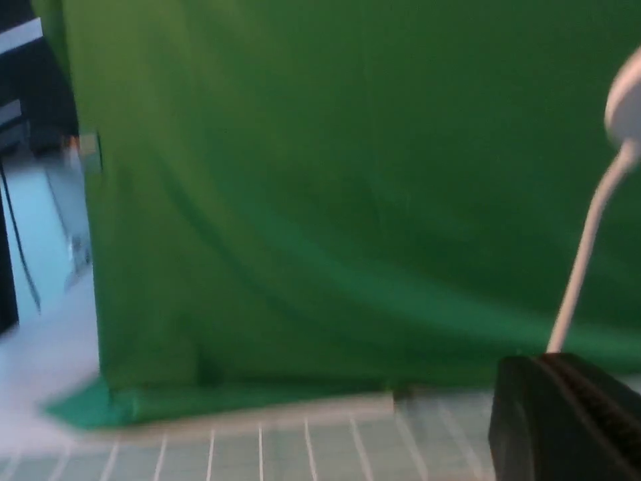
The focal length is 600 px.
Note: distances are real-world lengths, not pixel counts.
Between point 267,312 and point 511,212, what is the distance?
0.23 m

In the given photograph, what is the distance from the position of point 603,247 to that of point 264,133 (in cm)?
30.0

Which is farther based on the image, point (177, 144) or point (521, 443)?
point (177, 144)

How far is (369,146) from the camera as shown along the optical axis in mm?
501

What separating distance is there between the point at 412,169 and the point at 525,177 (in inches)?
3.65

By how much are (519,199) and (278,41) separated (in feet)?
0.78

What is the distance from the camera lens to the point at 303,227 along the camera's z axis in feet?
1.71

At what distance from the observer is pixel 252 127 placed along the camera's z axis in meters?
0.50

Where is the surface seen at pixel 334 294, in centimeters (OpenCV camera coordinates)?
(1.2, 4.7, 53.1)

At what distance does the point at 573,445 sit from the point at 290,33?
44.0 cm

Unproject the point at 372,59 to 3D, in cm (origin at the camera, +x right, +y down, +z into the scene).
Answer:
(4.1, -14.3, 48.1)

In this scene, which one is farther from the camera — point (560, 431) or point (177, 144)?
point (177, 144)

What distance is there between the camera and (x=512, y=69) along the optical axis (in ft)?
1.57

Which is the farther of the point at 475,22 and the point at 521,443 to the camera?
the point at 475,22

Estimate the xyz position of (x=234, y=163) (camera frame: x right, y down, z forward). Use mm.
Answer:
(-73, -66, 511)

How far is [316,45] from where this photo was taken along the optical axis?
18.96 inches

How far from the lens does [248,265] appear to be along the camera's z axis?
20.80 inches

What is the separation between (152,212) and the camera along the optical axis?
51.9 centimetres

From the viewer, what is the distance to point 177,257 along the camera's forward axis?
0.53 meters

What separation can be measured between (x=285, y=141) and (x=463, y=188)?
154 millimetres

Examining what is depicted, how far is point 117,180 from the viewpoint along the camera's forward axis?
0.51 m
